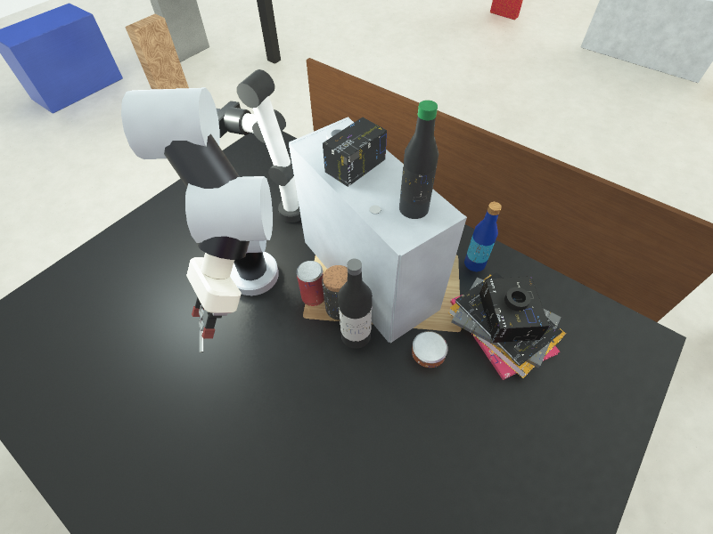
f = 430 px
Prompt: Tell me which of the spot at pixel column 322, row 102 and the bottle at column 355, row 308 is more distant from the lens.
Response: spot at pixel column 322, row 102

Prompt: Tell me if the spot at pixel column 246, row 286 is nearer to the camera than 3000 millimetres.
Response: Yes

Prompt: What distance is the box at column 355, row 151 from the camera at, in mm? No need to be exact. Leave out the unit.
Response: 850

Prompt: The spot at pixel column 213, row 134 — depth, in mm? No need to be exact. Leave out the unit.
Response: 690

Prompt: Range to the spot at pixel column 433, row 348, in mm? No need to be exact. Leave out the unit.
Response: 1031

Prompt: Need depth of the spot at pixel column 293, row 195 from the camera. Use mm. No need to be exact. Leave out the unit.
Response: 1260

